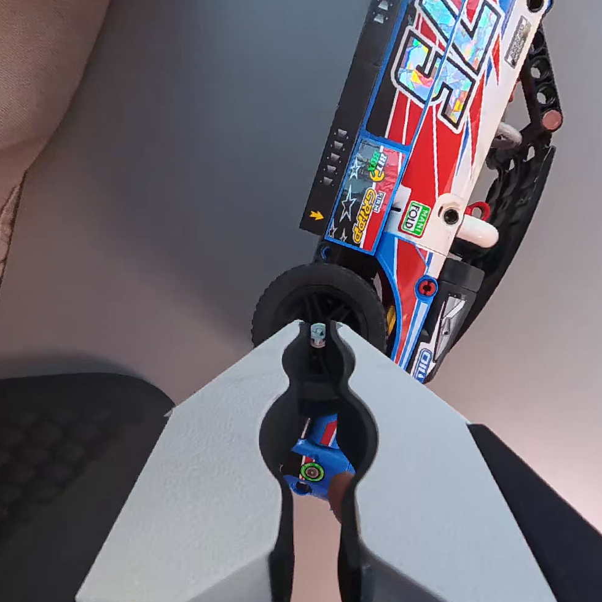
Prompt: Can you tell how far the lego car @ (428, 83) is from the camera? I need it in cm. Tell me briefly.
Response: Roughly 15.7cm from the viewpoint.

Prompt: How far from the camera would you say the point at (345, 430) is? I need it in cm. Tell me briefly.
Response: 10.5cm, roughly.

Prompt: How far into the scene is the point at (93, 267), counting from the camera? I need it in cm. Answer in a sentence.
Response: I'd say 28.9cm.

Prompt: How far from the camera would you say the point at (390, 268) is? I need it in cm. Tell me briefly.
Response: About 16.0cm from the camera.

